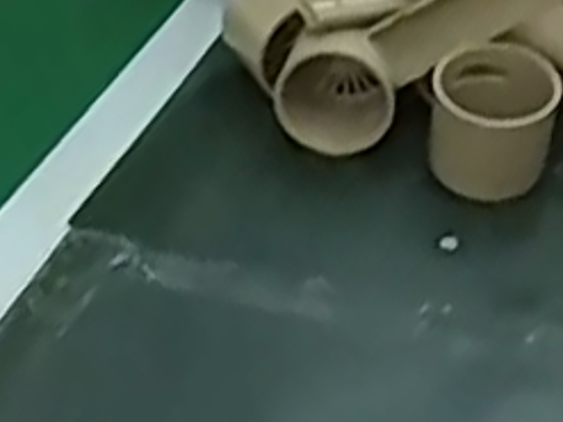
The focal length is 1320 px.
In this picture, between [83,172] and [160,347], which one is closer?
[160,347]

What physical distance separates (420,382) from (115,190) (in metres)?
0.18

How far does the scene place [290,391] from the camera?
1.674 ft

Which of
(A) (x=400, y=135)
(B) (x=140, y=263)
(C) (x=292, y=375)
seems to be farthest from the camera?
(A) (x=400, y=135)

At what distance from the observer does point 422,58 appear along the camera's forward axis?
636 millimetres

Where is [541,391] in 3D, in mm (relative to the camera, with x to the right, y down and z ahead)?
(102, 71, 516)

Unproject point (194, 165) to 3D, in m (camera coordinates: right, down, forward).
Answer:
(-0.041, -0.022, 0.629)

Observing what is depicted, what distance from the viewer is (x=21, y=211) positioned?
618 millimetres

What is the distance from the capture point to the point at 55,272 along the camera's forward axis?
0.57 metres

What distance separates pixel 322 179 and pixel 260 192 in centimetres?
3.5

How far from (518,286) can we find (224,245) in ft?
0.43

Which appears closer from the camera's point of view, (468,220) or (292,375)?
(292,375)

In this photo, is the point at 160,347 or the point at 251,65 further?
the point at 251,65

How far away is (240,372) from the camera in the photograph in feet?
1.71

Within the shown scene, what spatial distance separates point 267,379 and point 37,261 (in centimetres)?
12.7

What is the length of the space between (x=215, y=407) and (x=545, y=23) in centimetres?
26.6

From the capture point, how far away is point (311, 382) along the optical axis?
516 millimetres

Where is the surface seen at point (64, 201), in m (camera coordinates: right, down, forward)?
(-0.100, -0.004, 0.615)

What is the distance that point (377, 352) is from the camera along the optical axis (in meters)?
0.53

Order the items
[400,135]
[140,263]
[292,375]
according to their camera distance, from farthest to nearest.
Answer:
[400,135] → [140,263] → [292,375]

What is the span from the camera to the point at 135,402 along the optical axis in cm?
50.4

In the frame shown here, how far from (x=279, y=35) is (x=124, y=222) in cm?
13.1

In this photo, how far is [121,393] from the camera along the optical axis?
0.51 meters
